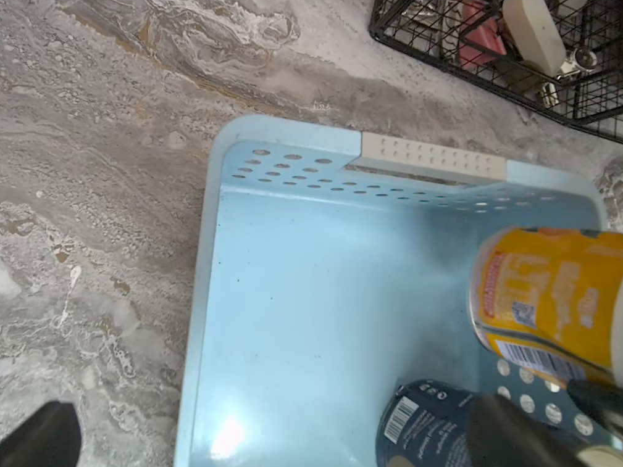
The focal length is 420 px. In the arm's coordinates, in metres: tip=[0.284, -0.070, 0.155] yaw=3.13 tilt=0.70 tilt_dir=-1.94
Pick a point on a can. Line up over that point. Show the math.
Can: at (587, 303)
Going straight down, the gripper lands at: (200, 322)
Offset right in the picture ≈ 0.126 m
Offset up in the picture ≈ 0.017 m
Picture right, in the arm's axes = (cos(yaw), sin(yaw)) = (cos(3.13), sin(3.13)) = (-1.000, 0.012)
Picture up, in the arm's axes = (-sin(yaw), cos(yaw)) = (-0.012, -1.000)
Move = offset right * picture right + offset up * picture up = 0.126 * (-1.000, 0.012) + 0.017 * (-0.012, -1.000) = (-0.126, -0.015) m
Goal = tip + move = (0.284, -0.070) + (-0.126, -0.015) = (0.158, -0.085) m
Length of the move = sqrt((-0.126)^2 + (-0.015)^2) = 0.127 m
Lined up to begin with (within 0.02 m)? 0.127 >= 0.02, so no
